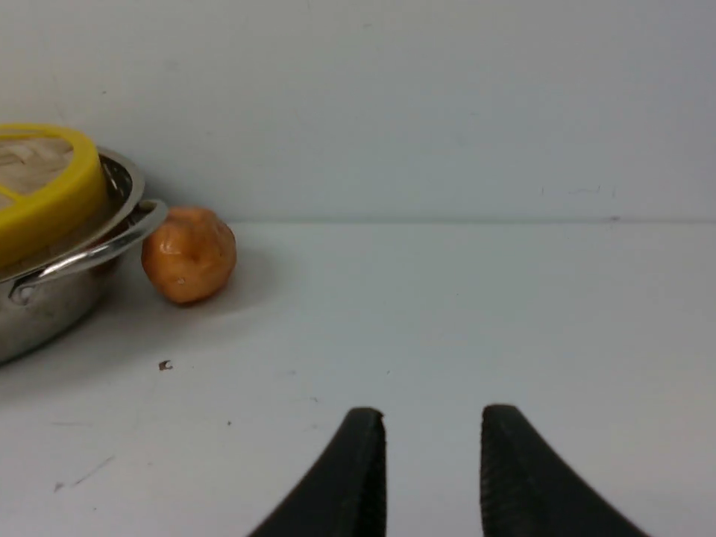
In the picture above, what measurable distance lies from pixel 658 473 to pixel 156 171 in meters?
0.445

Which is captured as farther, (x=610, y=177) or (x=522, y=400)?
(x=610, y=177)

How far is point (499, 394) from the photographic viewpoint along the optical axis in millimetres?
382

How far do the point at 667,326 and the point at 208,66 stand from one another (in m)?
0.381

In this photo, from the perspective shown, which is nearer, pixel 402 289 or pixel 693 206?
pixel 402 289

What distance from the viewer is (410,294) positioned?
1.577ft

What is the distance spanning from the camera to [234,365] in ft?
1.385

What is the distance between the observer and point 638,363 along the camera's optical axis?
398mm

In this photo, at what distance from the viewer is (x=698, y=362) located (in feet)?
1.299

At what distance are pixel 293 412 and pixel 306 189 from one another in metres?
0.243

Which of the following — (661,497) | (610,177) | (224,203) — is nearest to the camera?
(661,497)

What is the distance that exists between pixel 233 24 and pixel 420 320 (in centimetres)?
25.6

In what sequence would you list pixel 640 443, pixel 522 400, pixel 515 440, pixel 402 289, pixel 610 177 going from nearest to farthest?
pixel 515 440 < pixel 640 443 < pixel 522 400 < pixel 402 289 < pixel 610 177

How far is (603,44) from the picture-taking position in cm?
48.2

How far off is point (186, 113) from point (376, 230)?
176 millimetres

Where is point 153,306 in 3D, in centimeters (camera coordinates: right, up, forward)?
(-14.2, -2.6, 48.5)

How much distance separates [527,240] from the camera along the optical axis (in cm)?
53.9

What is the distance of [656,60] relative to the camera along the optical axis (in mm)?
483

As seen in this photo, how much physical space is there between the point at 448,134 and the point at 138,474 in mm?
333

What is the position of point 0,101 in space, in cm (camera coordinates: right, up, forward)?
(-28.2, 13.2, 56.4)

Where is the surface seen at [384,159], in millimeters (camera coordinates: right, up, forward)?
(22, 89, 552)

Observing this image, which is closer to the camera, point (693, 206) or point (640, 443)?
point (640, 443)

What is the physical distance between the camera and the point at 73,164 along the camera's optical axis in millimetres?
458
